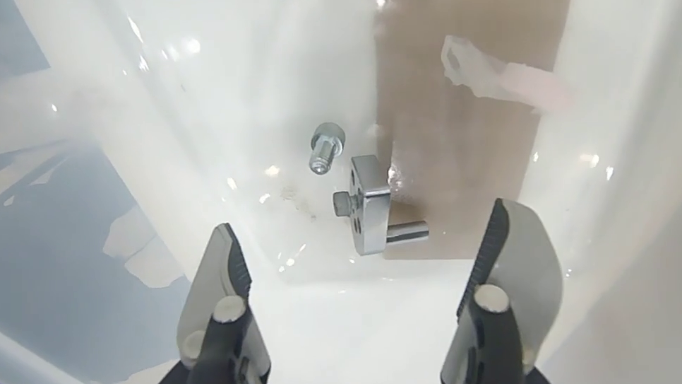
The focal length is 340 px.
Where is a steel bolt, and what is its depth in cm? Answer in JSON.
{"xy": [324, 144], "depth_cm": 12.6}
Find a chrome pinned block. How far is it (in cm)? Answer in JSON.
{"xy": [368, 212], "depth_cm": 13.4}
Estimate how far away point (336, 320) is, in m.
0.231
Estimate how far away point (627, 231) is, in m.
0.155
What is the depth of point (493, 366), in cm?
7.2
